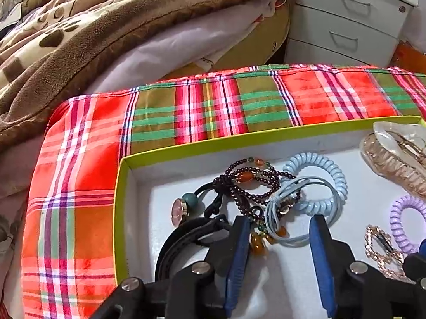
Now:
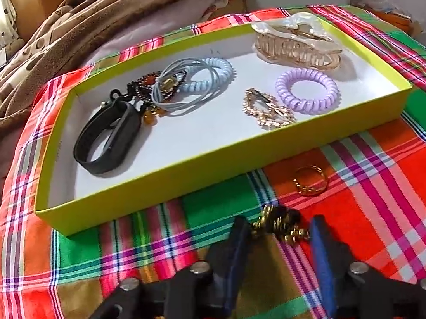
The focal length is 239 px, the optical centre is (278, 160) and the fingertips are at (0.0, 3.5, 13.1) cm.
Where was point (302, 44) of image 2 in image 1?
[421, 176]
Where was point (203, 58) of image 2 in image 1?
[310, 152]
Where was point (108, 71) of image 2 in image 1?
[178, 145]
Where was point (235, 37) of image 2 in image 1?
[345, 132]
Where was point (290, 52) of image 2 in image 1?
[403, 176]
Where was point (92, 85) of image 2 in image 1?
[152, 160]
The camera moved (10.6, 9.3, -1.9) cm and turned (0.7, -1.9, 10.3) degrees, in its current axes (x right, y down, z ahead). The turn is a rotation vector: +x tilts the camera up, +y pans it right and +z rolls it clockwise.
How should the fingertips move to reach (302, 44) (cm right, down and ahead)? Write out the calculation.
Match in image 1: (421, 176)
Lens distortion: too large to triangulate
Estimated depth: about 18.8 cm
Right of the camera: about 2.1 cm
Down from the camera: about -10.0 cm
Offset = (right, down, depth) - fingertips = (2.1, -10.0, 18.8) - (0.0, 3.5, 13.1) = (2.1, -13.5, 5.7) cm
Between the fingers? no
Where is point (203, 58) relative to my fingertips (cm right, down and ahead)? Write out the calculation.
Match in image 1: (310, 152)
Lens distortion: too large to triangulate
Estimated depth: about 21.8 cm
Right of the camera: about -7.6 cm
Down from the camera: about -10.4 cm
Offset = (right, down, depth) - fingertips = (-7.6, -10.4, 21.8) - (0.0, 3.5, 13.1) = (-7.6, -13.9, 8.7) cm
Between the fingers? no
